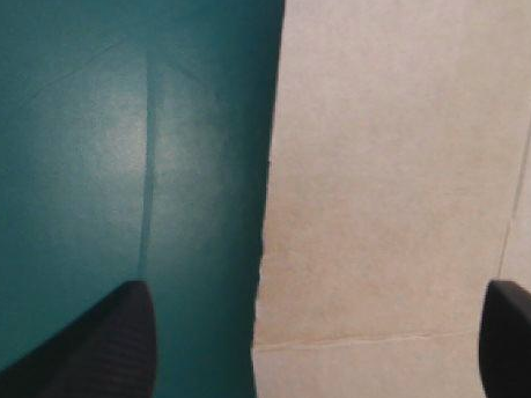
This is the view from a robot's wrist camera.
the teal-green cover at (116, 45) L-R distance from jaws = Left: 3 inches.
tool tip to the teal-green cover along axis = 5 inches.
